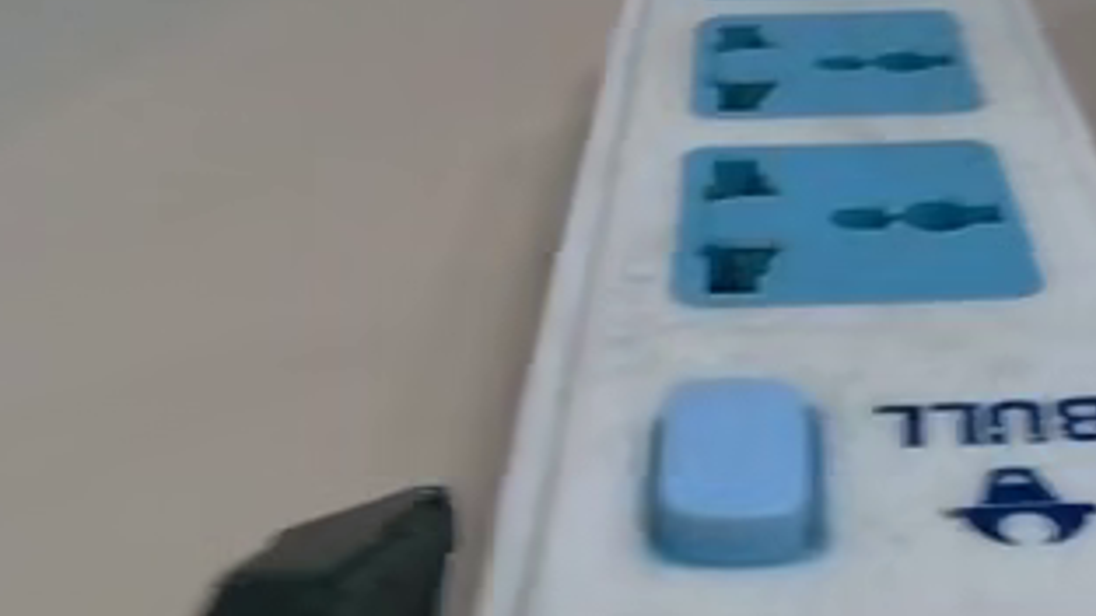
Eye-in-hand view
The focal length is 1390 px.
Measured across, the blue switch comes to 0.01 m.
